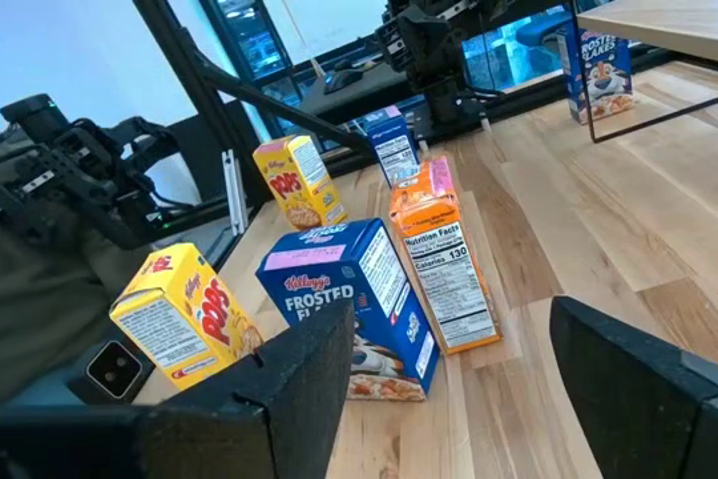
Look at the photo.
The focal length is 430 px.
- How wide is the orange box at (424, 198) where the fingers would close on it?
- I'd say 1.5 inches.
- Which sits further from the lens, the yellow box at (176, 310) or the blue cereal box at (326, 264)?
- That's the yellow box.
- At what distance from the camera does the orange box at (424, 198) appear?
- Looks like 10.3 inches.
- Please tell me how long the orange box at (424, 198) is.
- 5.1 inches.
